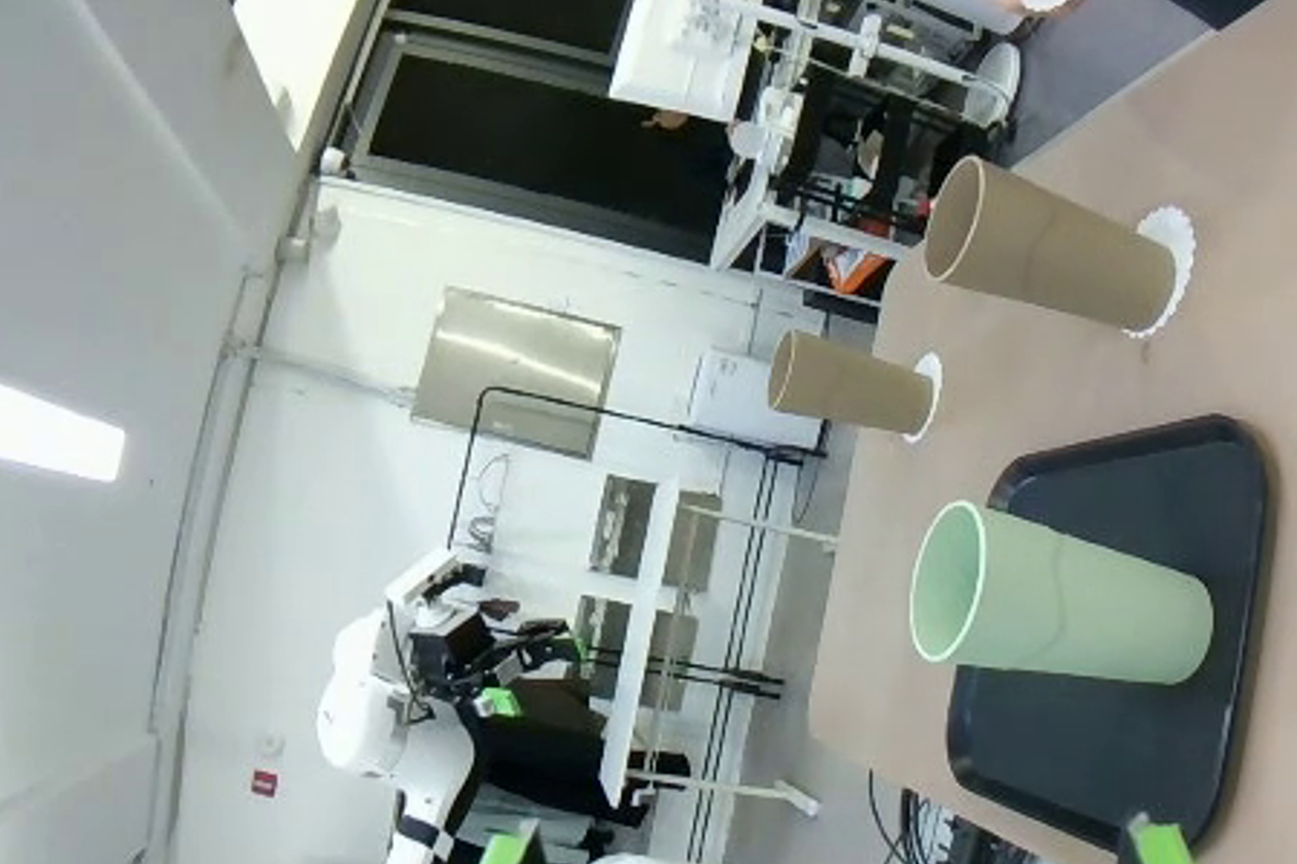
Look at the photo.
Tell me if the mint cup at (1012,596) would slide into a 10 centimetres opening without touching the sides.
Yes
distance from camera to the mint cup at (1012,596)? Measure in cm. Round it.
51 centimetres
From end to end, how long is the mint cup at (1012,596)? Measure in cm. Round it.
17 centimetres
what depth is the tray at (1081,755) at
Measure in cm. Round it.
66 centimetres
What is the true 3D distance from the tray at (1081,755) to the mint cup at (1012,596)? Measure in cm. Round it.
21 centimetres
